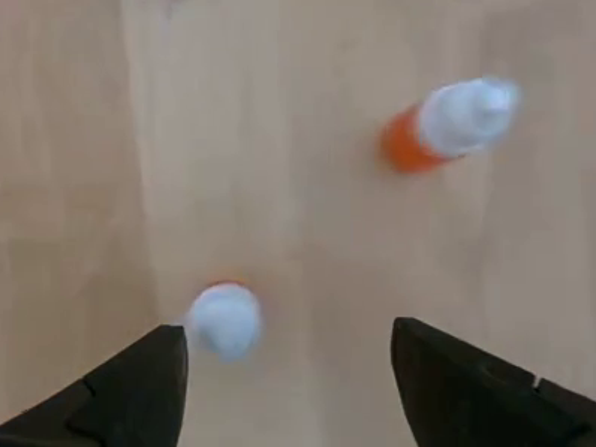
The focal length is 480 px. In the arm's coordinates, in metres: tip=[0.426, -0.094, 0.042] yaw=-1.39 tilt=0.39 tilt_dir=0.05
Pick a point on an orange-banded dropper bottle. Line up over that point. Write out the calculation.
Orange-banded dropper bottle: pixel (449, 126)
Going straight down, the gripper lands at: (275, 319)
Gap right in the picture ≈ 0.039 m
Gap up in the picture ≈ 0.050 m
Picture right, in the arm's axes = (cos(yaw), sin(yaw)) = (cos(-1.39), sin(-1.39)) = (0.180, -0.984)
Picture up, in the arm's axes = (-sin(yaw), cos(yaw)) = (0.984, 0.180)
Move = gap right × picture right + gap up × picture up = 0.039 × (0.180, -0.984) + 0.050 × (0.984, 0.180) = (0.056, -0.029) m
New position = tip + move = (0.426, -0.094) + (0.056, -0.029) = (0.482, -0.123) m
Distance to move = √(0.056² + (-0.029)²) = 0.063 m
Lined up before moving (within 0.02 m)? 0.063 ≥ 0.02, so no
